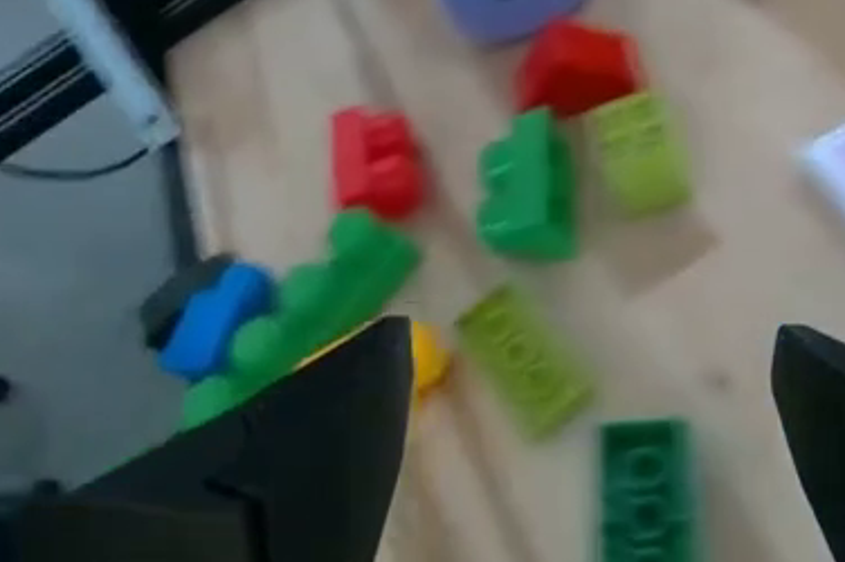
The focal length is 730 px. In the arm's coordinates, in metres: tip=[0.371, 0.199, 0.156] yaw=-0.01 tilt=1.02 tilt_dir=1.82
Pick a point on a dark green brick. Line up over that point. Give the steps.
Dark green brick: pixel (643, 515)
Going straight down, the gripper lands at: (759, 554)
Gap right in the picture ≈ -0.032 m
Gap up in the picture ≈ 0.011 m
Picture right, in the arm's axes = (cos(yaw), sin(yaw)) = (cos(-0.01), sin(-0.01)) = (1.000, -0.010)
Picture up, in the arm's axes = (-sin(yaw), cos(yaw)) = (0.010, 1.000)
Move = gap right × picture right + gap up × picture up = -0.032 × (1.000, -0.010) + 0.011 × (0.010, 1.000) = (-0.032, 0.011) m
New position = tip + move = (0.371, 0.199) + (-0.032, 0.011) = (0.339, 0.210) m
Length of the move = √((-0.032)² + 0.011²) = 0.034 m
Lined up before the move (within 0.02 m)? 0.034 ≥ 0.02, so no
